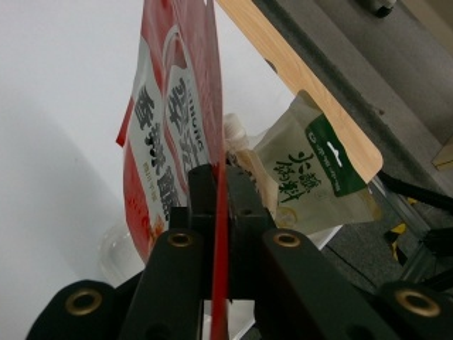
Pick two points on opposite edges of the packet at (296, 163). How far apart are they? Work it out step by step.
Real size: about 12.1 cm
Endpoints: (273, 124), (334, 225)
Size in the image = sqrt((334 - 273)^2 + (225 - 124)^2) = 118 px
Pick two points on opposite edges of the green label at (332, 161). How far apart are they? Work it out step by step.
Real size: about 7.1 cm
Endpoints: (311, 124), (351, 192)
Size in the image = sqrt((351 - 311)^2 + (192 - 124)^2) = 79 px
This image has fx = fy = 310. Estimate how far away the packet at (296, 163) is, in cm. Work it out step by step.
Distance from the camera = focal length * real size / size in the image = 310 * 12.1 / 118 = 31.8 cm
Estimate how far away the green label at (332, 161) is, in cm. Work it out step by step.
Distance from the camera = focal length * real size / size in the image = 310 * 7.1 / 79 = 27.9 cm
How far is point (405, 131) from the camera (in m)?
1.405
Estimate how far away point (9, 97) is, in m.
0.361
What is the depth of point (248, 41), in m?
0.493
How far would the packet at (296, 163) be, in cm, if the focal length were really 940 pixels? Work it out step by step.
Distance from the camera = focal length * real size / size in the image = 940 * 12.1 / 118 = 96.4 cm
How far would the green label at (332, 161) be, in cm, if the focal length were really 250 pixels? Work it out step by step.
Distance from the camera = focal length * real size / size in the image = 250 * 7.1 / 79 = 22.5 cm
